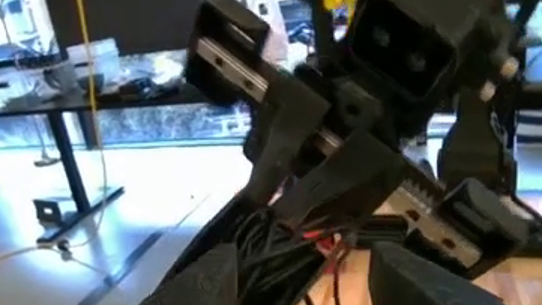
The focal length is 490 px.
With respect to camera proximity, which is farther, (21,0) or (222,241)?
(21,0)

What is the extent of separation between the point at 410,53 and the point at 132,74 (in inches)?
97.65

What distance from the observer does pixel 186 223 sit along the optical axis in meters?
2.81

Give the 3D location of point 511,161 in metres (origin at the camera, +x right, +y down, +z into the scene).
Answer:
(0.289, 0.012, 0.596)

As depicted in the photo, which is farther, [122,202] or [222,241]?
[122,202]

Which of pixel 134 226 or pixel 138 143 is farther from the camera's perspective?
pixel 138 143

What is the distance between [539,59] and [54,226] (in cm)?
276.4

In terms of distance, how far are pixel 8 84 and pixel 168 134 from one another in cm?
151.2

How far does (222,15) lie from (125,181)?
137.88 inches

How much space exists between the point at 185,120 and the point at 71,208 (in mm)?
1145

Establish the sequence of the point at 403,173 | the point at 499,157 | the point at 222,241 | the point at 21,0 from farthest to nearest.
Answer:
1. the point at 21,0
2. the point at 499,157
3. the point at 403,173
4. the point at 222,241

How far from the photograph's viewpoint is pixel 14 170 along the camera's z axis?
398.5 centimetres

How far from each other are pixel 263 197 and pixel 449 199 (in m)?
0.09

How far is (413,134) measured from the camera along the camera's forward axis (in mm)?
239

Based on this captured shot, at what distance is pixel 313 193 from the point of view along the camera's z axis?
0.671ft

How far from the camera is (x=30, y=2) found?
3571 millimetres

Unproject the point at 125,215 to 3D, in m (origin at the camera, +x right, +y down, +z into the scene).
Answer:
(-0.929, 0.402, 3.030)

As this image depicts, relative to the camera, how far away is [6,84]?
8.194ft

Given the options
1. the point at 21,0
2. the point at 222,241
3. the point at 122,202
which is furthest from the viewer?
the point at 21,0

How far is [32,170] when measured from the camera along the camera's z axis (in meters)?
3.91

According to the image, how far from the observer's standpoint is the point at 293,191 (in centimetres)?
20.4

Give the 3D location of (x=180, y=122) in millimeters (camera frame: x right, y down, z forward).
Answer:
(-718, -233, 3845)

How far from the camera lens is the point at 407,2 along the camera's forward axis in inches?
7.76
